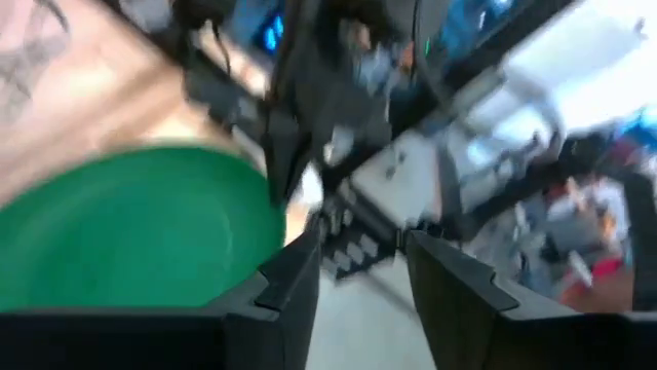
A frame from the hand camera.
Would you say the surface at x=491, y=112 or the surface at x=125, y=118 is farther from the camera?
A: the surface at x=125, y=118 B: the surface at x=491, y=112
B
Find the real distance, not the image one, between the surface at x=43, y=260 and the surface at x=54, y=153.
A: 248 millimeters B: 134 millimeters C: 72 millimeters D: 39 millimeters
B
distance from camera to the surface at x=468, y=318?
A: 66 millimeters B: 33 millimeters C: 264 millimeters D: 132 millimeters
A
